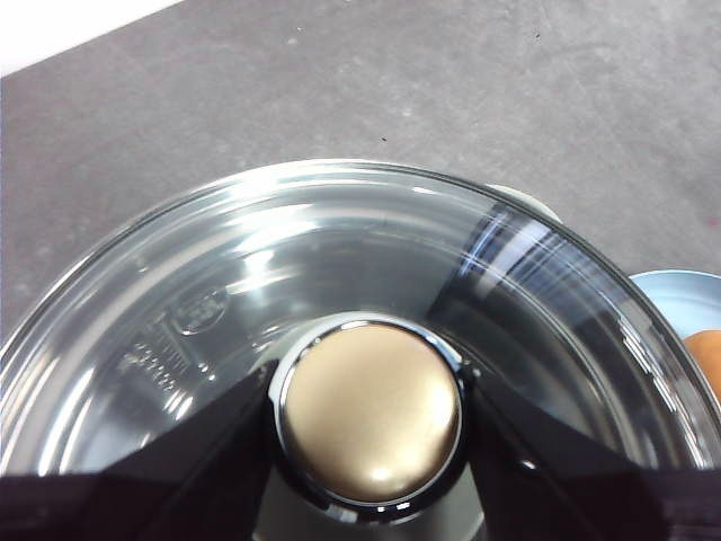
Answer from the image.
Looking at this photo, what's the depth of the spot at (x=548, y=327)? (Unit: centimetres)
17.4 centimetres
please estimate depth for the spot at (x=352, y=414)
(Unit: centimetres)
10.3 centimetres
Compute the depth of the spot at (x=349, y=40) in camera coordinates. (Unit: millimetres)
520 millimetres
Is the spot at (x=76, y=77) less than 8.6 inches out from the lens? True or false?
False
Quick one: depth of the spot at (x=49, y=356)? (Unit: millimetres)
156 millimetres
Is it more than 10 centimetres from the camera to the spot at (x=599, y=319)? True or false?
True
